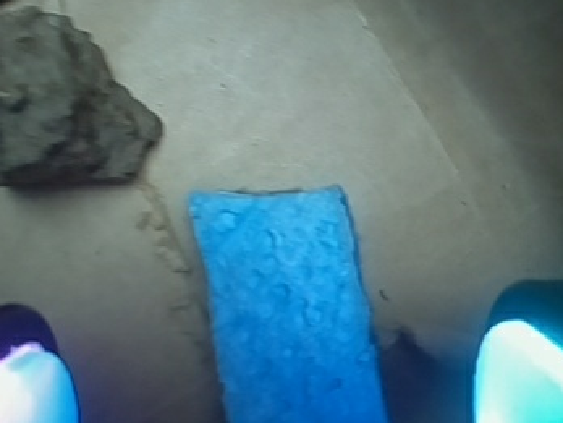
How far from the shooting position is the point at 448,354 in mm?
120

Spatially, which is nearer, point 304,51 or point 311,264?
point 311,264

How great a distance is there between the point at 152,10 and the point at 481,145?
0.08 meters

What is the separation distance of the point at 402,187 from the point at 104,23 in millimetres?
75

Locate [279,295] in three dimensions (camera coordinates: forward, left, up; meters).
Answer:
(0.092, 0.000, -0.014)

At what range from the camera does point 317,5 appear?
0.12 meters

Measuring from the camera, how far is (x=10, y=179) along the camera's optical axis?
8.9 centimetres

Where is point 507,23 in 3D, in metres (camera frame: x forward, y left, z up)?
(0.112, -0.049, 0.040)

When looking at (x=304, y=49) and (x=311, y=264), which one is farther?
(x=304, y=49)

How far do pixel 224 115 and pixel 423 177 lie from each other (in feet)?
0.15

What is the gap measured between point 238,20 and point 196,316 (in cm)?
6.5

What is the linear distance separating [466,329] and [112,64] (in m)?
0.10

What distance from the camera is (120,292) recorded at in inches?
4.45

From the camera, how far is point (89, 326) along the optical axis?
0.11 metres

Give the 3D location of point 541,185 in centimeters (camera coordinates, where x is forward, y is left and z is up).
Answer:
(12.0, -5.8, 0.5)

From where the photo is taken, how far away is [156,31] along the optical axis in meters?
0.11

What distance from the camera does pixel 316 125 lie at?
4.61 inches

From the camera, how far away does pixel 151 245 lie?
0.372 ft

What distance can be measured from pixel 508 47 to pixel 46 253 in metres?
0.11

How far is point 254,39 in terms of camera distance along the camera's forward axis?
0.379 feet
